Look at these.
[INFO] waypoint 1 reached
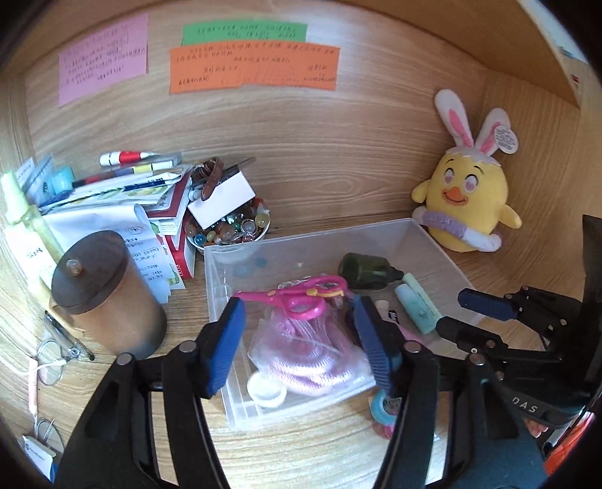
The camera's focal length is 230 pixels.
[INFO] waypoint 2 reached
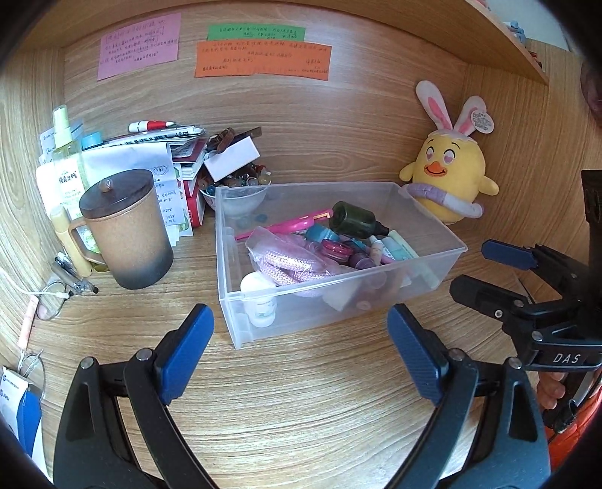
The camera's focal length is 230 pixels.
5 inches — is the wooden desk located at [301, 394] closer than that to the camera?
no
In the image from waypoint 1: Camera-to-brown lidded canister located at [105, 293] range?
about 5 inches
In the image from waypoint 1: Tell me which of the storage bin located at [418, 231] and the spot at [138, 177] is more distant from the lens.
the storage bin located at [418, 231]
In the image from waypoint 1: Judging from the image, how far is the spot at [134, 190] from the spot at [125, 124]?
about 5 inches
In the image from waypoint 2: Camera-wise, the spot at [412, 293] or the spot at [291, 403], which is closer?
the spot at [291, 403]
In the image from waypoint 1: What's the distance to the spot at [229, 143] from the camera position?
about 11 inches
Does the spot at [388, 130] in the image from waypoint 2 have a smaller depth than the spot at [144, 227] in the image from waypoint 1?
no
